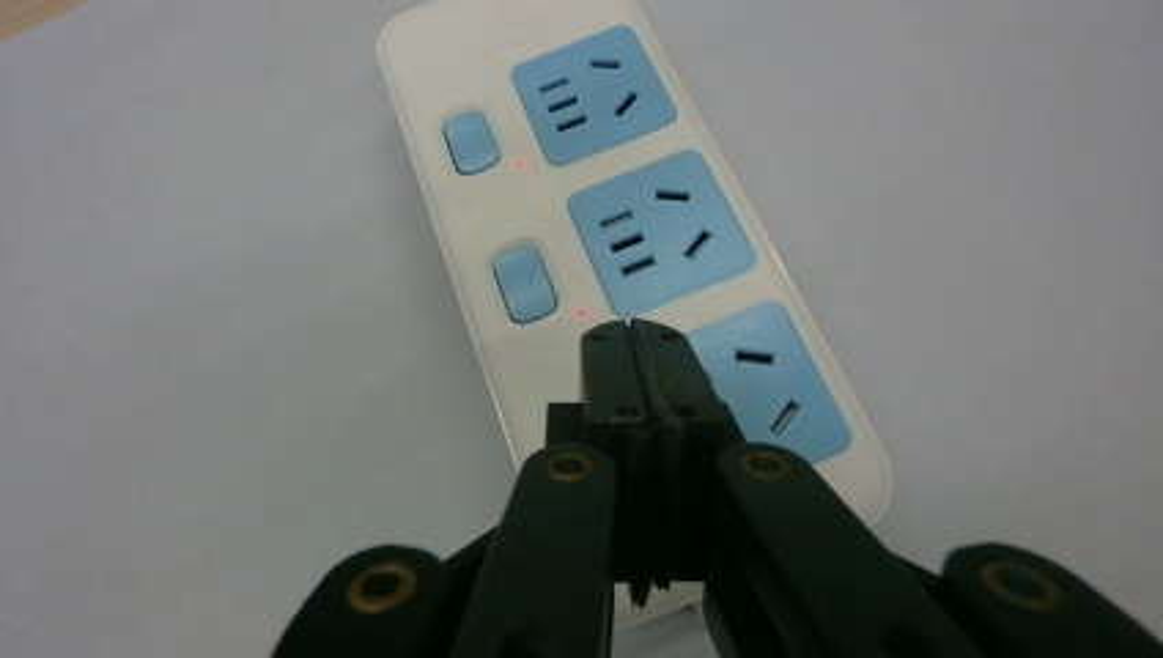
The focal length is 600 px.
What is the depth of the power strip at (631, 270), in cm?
13.7
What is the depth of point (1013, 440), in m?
0.144
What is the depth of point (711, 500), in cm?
7.4
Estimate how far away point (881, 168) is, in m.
0.170
